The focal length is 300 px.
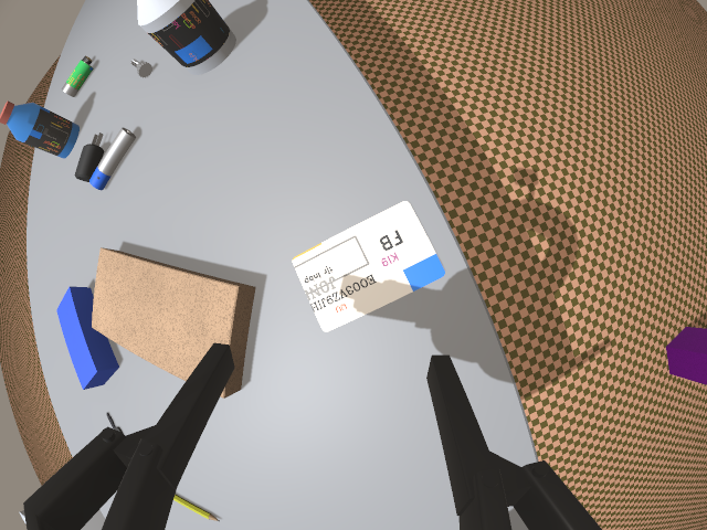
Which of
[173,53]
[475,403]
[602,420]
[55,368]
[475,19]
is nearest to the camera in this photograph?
[475,403]

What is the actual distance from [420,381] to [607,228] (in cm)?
116.8

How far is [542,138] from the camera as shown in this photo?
93.6cm

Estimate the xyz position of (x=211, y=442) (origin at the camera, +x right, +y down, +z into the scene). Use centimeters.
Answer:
(-11.7, 14.6, 20.0)

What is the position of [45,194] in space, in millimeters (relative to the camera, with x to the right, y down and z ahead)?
(-488, -111, 291)

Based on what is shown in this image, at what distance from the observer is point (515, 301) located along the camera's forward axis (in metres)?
0.915

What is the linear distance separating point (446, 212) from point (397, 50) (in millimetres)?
771

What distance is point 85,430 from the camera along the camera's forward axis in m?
0.236

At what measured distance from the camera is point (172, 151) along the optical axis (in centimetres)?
23.2

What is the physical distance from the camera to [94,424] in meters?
0.232

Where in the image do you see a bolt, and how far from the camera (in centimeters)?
(143, 69), 24.4 centimeters

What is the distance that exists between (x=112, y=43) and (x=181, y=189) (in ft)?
1.418

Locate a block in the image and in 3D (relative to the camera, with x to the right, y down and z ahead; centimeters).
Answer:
[84,339], at (-25.8, 7.2, 20.3)

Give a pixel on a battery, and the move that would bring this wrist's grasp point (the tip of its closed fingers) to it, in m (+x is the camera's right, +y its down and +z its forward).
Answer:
(112, 158), offset (-0.243, -0.150, 0.123)

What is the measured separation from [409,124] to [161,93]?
0.954 metres

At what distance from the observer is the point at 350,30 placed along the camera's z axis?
3.700 ft

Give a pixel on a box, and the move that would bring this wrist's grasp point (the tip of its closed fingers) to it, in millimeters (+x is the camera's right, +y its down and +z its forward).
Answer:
[170, 313], offset (-122, -3, 79)

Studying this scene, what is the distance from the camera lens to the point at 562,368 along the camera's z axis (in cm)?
85.6

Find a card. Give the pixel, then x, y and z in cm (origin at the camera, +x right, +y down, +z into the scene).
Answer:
(367, 266), at (0.9, 0.1, 18.9)

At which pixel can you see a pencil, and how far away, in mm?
(194, 508), 193 mm

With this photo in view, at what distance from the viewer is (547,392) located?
2.816 ft

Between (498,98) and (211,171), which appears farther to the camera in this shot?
(498,98)

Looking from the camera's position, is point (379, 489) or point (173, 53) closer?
point (379, 489)
